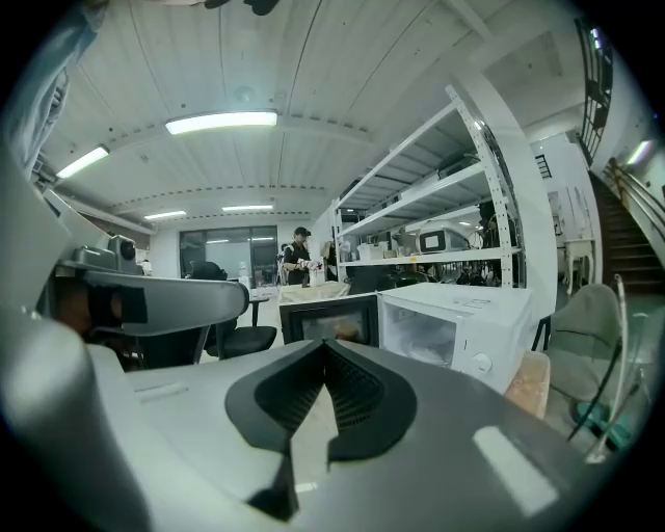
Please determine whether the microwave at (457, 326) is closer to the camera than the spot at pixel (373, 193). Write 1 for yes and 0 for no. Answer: 1
